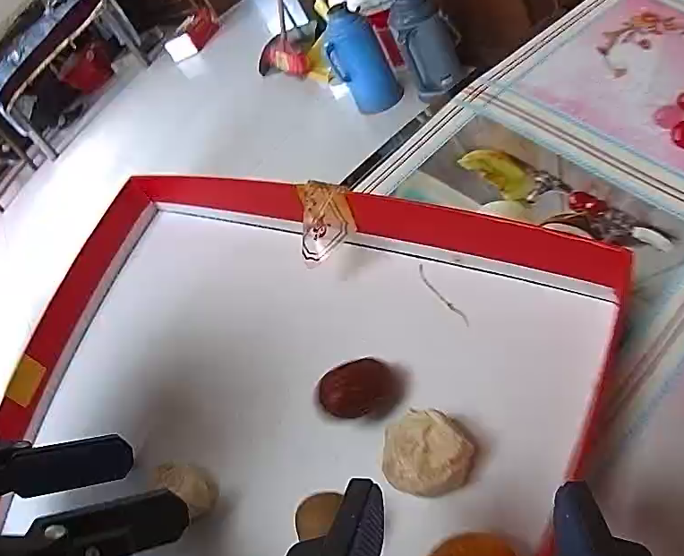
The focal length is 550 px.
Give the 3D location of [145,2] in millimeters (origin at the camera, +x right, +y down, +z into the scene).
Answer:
(-1584, -2102, 3656)

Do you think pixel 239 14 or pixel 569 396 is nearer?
pixel 569 396

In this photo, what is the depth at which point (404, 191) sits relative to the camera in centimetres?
24.4

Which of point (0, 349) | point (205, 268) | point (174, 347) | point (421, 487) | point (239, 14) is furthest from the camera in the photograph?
point (239, 14)

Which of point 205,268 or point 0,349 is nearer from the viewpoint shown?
point 205,268

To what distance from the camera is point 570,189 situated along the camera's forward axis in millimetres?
214

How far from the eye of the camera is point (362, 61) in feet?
5.167

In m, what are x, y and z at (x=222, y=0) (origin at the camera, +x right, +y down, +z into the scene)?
(-0.855, -1.808, 3.237)

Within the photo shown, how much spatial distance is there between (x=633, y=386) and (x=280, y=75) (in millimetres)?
2298

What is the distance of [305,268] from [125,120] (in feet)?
9.953

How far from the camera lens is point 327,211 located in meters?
0.211

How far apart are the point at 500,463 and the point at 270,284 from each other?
0.127 meters

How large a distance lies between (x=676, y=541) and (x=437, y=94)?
1.610 metres

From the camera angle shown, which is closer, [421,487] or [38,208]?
[421,487]

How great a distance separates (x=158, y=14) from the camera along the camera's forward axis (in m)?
3.679

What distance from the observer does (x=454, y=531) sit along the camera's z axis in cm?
15.2

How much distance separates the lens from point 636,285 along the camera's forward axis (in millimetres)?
178

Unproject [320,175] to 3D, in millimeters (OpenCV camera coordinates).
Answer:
(-70, -313, 1665)

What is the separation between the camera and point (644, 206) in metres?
0.196

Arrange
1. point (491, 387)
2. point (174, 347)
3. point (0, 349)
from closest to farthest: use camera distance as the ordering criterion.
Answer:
point (491, 387) < point (174, 347) < point (0, 349)

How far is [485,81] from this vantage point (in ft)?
0.873

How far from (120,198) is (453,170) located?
0.592 ft

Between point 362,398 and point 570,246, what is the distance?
86mm
